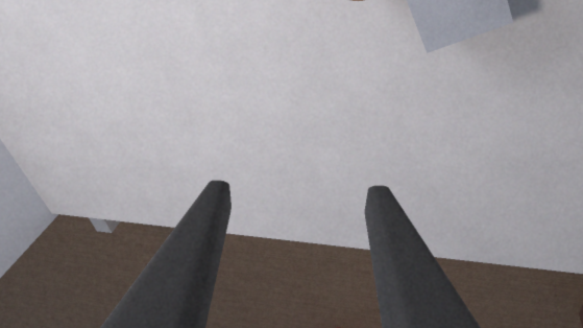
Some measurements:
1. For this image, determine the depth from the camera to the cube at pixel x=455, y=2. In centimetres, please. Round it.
Approximately 30 centimetres.
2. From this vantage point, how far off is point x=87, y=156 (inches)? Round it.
Estimated at 24 inches.
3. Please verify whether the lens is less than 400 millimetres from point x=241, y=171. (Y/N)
N
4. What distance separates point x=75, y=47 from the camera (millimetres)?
It's about 494 millimetres away.
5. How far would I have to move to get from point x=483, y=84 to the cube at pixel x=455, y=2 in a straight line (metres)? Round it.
Looks like 0.12 metres.
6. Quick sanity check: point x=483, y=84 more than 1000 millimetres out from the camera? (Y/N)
N
